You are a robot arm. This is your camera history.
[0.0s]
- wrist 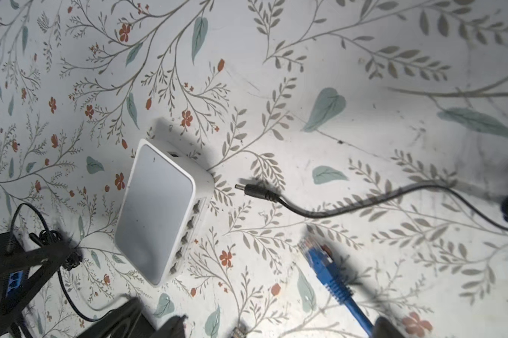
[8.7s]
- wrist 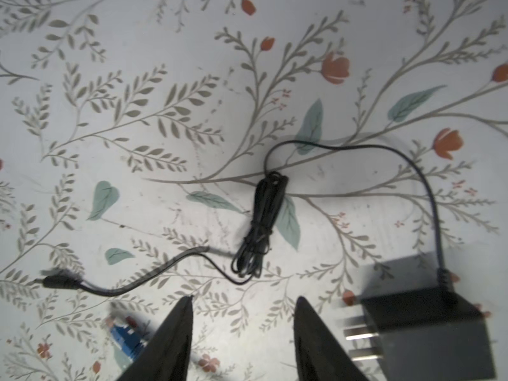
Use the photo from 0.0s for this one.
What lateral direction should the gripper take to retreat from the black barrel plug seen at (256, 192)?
right
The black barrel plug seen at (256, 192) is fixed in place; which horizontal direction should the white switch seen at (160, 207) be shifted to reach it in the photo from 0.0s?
right
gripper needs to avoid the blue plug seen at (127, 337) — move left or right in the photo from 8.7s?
right
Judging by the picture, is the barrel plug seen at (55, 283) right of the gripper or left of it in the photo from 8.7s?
left
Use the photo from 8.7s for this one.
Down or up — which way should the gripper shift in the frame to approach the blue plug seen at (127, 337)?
down
